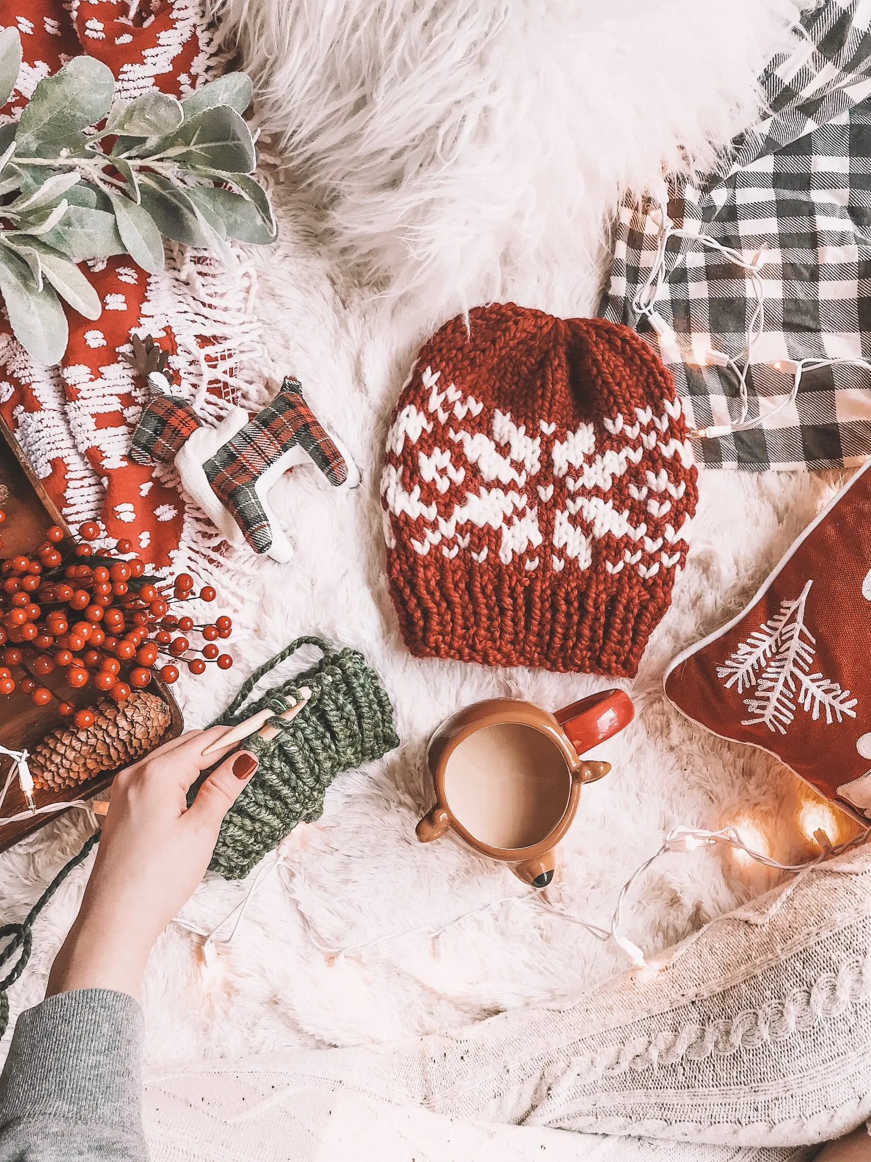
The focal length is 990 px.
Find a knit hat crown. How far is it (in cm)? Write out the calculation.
Location: (534, 491)
Endpoints: (531, 662), (538, 310)
Size in the image = sqrt((538 - 531)**2 + (662 - 310)**2) = 352 px
Physical size ~ 23.2 cm
Depth = focal length * physical size / size in the image = 990 * 23.2 / 352 = 65.2 cm
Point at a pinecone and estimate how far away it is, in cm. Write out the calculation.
Location: (100, 742)
Endpoints: (32, 775), (167, 707)
Size in the image = sqrt((167 - 32)**2 + (775 - 707)**2) = 151 px
Physical size ~ 8.9 cm
Depth = focal length * physical size / size in the image = 990 * 8.9 / 151 = 58.4 cm
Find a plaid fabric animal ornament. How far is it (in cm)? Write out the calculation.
Location: (256, 463)
Endpoints: (183, 487), (337, 438)
Size in the image = sqrt((337 - 183)**2 + (487 - 438)**2) = 162 px
Physical size ~ 10.2 cm
Depth = focal length * physical size / size in the image = 990 * 10.2 / 162 = 62.3 cm
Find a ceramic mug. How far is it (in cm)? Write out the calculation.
Location: (517, 776)
Endpoints: (422, 841), (624, 693)
Size in the image = sqrt((624 - 422)**2 + (841 - 693)**2) = 250 px
Physical size ~ 16.0 cm
Depth = focal length * physical size / size in the image = 990 * 16.0 / 250 = 63.4 cm
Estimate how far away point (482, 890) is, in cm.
68.5
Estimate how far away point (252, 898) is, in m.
0.672
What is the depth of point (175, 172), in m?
0.582
